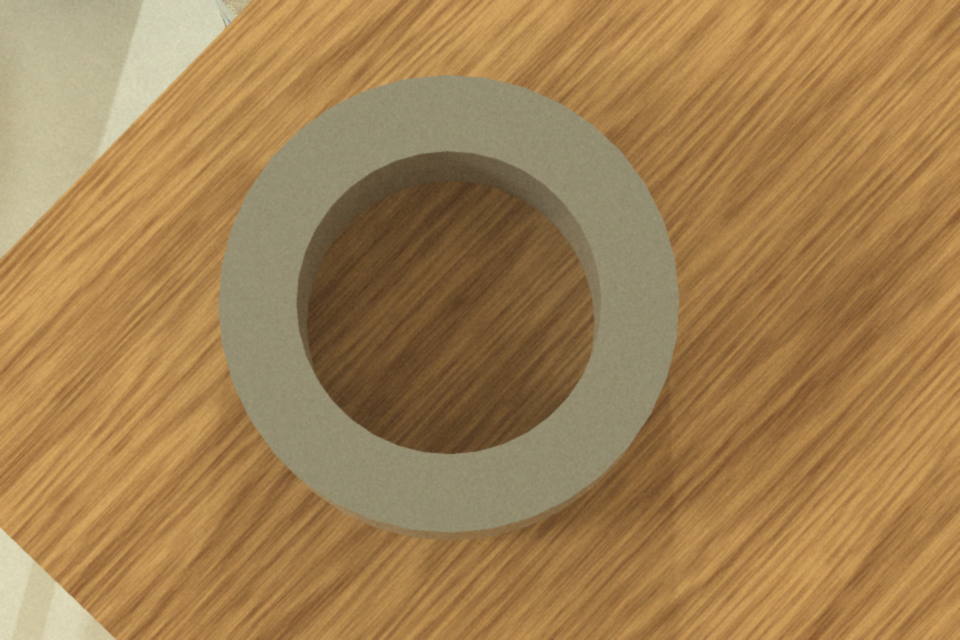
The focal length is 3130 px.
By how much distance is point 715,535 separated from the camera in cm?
82.2

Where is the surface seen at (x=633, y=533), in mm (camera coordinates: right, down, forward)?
(40, 56, 822)

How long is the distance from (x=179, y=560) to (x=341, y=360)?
67 millimetres

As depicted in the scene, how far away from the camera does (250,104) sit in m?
0.83

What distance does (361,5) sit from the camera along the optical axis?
838 millimetres

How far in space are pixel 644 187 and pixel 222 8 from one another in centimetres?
36.6

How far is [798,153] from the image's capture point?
833 millimetres

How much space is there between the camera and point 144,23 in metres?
1.25

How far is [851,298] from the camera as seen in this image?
0.83m

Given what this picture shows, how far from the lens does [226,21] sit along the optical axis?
45.00 inches

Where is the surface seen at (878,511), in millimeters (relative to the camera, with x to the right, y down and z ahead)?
(105, 50, 822)

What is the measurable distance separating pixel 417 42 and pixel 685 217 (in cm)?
8.5

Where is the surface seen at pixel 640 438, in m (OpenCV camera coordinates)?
(0.042, 0.031, 0.825)

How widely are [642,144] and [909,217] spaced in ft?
0.24

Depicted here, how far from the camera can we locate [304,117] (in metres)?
0.83

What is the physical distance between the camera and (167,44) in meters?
1.25

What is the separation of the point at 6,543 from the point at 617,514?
460 millimetres

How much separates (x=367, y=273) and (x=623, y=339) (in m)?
0.08

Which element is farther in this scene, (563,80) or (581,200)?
(563,80)
